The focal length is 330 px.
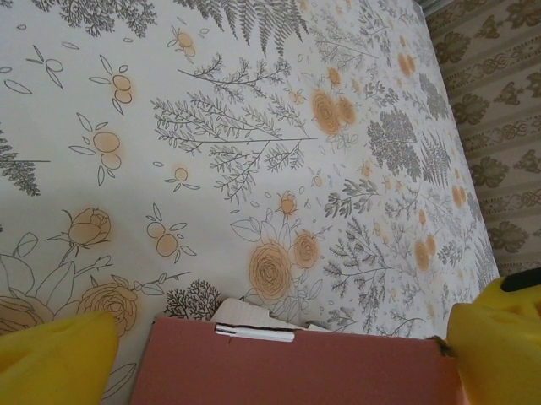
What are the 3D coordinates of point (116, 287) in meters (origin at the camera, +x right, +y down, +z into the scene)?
(-0.074, 0.040, 0.155)

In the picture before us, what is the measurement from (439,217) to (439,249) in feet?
0.170

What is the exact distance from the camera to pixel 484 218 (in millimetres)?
704

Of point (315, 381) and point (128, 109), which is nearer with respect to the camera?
point (315, 381)

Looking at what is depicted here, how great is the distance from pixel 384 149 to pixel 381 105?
0.220 ft

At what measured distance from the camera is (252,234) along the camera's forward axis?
0.221 metres

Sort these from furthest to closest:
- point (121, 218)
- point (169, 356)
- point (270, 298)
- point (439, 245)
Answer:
point (439, 245)
point (270, 298)
point (121, 218)
point (169, 356)

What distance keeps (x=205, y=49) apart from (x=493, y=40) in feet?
2.258

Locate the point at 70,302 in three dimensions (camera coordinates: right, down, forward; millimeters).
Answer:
(-87, 43, 141)

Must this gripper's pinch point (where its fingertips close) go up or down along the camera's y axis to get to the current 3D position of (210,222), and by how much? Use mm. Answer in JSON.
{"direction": "up", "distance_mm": 23}

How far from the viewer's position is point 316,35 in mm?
343

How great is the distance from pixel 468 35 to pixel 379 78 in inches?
16.22

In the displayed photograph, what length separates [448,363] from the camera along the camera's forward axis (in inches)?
3.60

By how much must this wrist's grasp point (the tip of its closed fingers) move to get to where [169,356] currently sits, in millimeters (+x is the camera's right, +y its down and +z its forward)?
(-47, 32, 48)

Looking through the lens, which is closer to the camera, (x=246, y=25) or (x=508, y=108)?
(x=246, y=25)

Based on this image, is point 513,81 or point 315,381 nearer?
point 315,381

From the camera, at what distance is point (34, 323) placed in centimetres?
13.0

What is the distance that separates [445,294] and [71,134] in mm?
458

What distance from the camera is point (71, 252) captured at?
0.476ft

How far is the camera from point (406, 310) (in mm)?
349

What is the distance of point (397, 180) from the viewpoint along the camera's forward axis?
0.406 metres

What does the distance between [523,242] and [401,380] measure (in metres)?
0.741

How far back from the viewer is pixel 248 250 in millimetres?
217

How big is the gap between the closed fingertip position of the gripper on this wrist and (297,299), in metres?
0.149

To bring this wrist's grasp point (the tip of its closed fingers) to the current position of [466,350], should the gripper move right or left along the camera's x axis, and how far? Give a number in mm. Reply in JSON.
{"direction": "right", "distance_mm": 49}

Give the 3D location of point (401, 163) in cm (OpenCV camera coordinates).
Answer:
(16.5, -5.2, 42.4)

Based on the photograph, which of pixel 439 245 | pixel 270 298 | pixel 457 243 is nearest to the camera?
pixel 270 298
